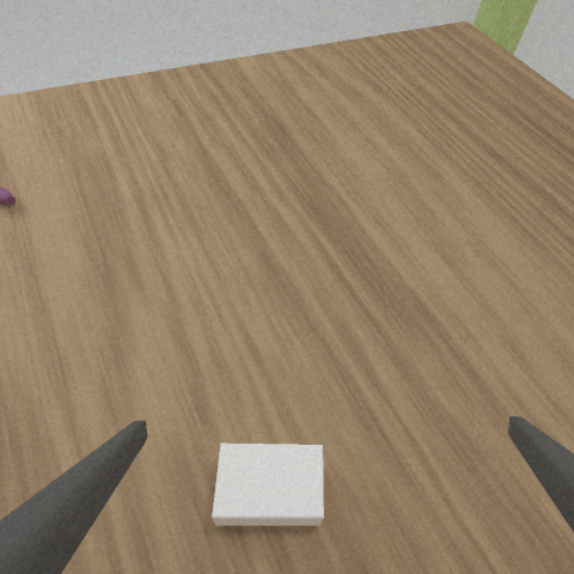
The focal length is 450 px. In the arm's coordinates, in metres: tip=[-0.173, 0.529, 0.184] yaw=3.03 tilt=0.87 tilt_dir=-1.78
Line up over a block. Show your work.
Block: pixel (269, 484)
Spot straight below the gripper: (303, 500)
Error right in the image ≈ -0.016 m
Error up in the image ≈ 0.006 m
Image right, in the arm's axes = (cos(yaw), sin(yaw)) = (cos(3.03), sin(3.03)) = (-0.994, 0.111)
Image up, in the arm's axes = (-sin(yaw), cos(yaw)) = (-0.111, -0.994)
Move = error right × image right + error up × image up = -0.016 × (-0.994, 0.111) + 0.006 × (-0.111, -0.994) = (0.015, -0.008) m
New position = tip + move = (-0.173, 0.529) + (0.015, -0.008) = (-0.158, 0.521) m
Length of the move = √(0.015² + (-0.008)²) = 0.017 m
Lined up already (within 0.02 m)? 0.017 < 0.02, so yes
